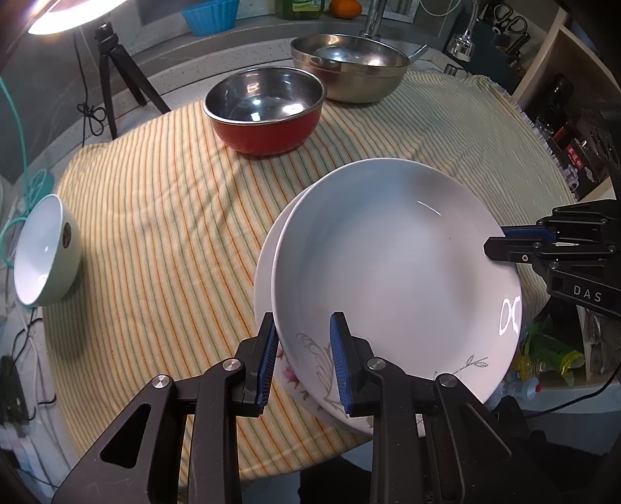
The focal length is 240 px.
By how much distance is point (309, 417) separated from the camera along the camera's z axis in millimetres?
143

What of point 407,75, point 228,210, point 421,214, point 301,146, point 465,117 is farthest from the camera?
point 407,75

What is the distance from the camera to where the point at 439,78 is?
311mm

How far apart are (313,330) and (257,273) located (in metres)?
0.05

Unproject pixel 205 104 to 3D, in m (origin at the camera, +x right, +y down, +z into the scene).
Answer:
(-0.087, -0.133, 0.163)

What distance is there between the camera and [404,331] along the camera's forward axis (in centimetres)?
14.1

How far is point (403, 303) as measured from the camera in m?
0.15

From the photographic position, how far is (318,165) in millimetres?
210

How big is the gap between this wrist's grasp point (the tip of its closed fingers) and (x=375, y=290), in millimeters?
50

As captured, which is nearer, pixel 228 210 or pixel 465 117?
pixel 228 210

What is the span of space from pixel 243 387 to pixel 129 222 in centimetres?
20.1

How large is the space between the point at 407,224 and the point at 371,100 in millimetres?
176

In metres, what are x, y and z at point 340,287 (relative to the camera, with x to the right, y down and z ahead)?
(0.021, 0.018, 0.145)

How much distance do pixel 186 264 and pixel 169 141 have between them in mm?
160

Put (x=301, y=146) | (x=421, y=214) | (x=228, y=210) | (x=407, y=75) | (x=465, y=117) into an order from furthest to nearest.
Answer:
(x=407, y=75) > (x=465, y=117) > (x=301, y=146) > (x=228, y=210) > (x=421, y=214)

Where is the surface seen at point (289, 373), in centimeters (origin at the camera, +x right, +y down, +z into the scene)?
(-1.0, 6.6, 12.4)

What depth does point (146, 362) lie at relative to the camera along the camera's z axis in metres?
0.14

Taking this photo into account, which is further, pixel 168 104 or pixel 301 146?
pixel 168 104

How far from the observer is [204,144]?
216 mm

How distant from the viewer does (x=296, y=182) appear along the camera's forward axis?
0.20m

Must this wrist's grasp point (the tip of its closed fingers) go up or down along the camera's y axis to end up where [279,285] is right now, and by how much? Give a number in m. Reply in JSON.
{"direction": "up", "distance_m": 0.021}

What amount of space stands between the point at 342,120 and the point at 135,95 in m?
0.37

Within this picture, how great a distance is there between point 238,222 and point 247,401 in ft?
0.49

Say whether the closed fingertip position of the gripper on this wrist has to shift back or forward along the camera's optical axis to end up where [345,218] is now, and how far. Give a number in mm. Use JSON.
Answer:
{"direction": "forward", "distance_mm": 22}

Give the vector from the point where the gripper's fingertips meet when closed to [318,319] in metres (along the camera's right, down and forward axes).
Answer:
(0.007, 0.000, 0.001)

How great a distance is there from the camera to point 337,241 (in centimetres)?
15.1
